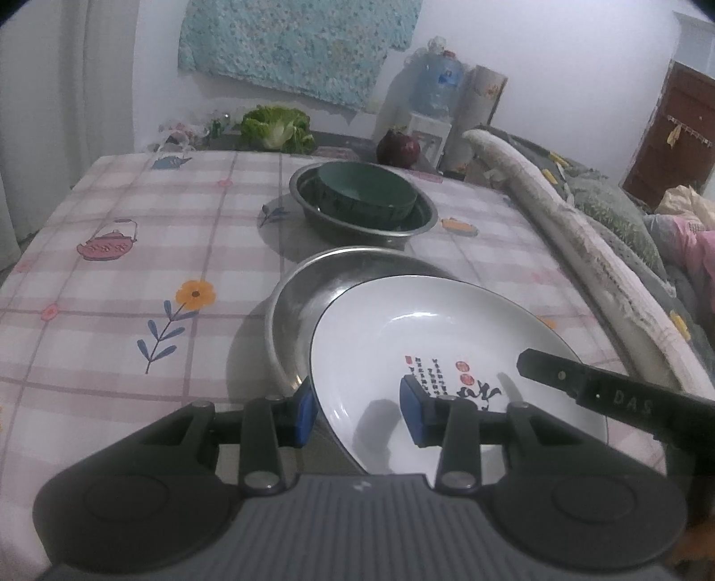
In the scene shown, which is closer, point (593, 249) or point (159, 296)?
point (159, 296)

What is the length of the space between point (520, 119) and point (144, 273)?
2.476 meters

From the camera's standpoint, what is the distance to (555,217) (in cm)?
54.0

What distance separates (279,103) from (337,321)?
206.9 centimetres

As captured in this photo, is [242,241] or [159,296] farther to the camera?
[242,241]

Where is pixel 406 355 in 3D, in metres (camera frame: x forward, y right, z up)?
(0.196, 0.028, -0.031)

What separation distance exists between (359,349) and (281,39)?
2.063m

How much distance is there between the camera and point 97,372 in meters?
0.183

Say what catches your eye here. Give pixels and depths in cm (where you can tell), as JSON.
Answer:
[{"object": "white plate", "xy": [438, 356], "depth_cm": 20.3}, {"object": "steel bowl", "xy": [419, 219], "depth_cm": 36.2}, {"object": "dark red round fruit", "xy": [397, 149], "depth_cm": 66.5}, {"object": "lettuce", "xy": [276, 127], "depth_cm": 60.6}, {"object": "rolled blanket", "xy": [581, 249], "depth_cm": 47.9}, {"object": "dark green bowl", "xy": [366, 190]}]

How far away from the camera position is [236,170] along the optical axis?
1.430ft

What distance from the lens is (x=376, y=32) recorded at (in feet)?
4.909

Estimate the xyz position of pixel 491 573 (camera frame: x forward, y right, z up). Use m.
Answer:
(0.034, 0.020, -0.040)

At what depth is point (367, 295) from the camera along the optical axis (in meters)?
0.204

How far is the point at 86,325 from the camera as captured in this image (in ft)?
0.674

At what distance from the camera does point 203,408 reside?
89mm

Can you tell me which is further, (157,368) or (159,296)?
(159,296)

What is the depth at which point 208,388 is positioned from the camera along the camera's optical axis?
205 mm

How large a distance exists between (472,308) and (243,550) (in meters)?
0.216
